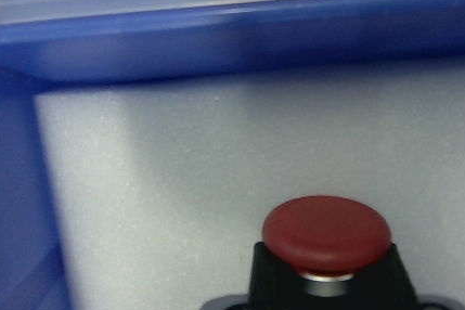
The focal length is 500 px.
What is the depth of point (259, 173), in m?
0.167
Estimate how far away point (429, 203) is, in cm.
17.1
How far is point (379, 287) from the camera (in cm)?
12.3
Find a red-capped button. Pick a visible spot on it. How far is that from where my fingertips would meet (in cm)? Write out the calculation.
Where the fingertips would meet: at (332, 272), depth ≈ 16.0 cm
Red-capped button: at (323, 235), depth ≈ 14.1 cm
Ahead = object depth − fingertip depth = 14.1 − 16.0 = -1.9 cm
Right of the fingertips ≈ -0.4 cm
Down from the fingertips ≈ -1.7 cm
Straight-line distance = √(ahead² + right² + down²) = √((-1.9)² + (-0.4)² + (-1.7)²) = 2.6 cm
